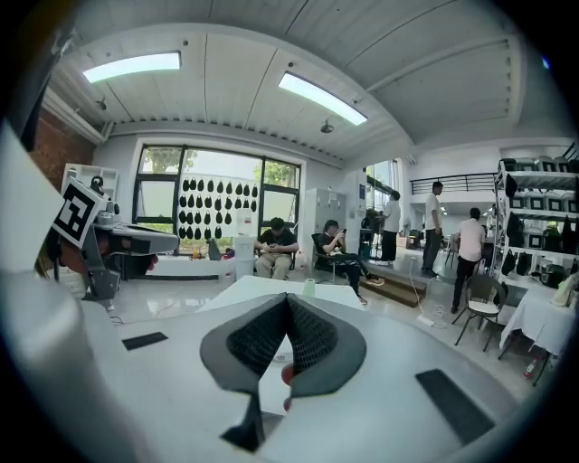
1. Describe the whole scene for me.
A gripper is held open in front of a white table in a bright workshop-like room with large windows and a pale ceiling. Two people are sitting near the windows, and others are standing toward the right. Rows of dark items hang by the window, and shelves full of objects stand on the right.
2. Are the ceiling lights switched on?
Yes, they are.
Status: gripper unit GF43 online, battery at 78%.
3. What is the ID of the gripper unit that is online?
GF43
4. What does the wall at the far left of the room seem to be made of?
It seems to be made of reddish-brown brick.
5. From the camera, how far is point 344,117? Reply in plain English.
Roughly 1.37 meters.
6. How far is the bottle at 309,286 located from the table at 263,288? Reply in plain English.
Straight line: 0.30 meters.
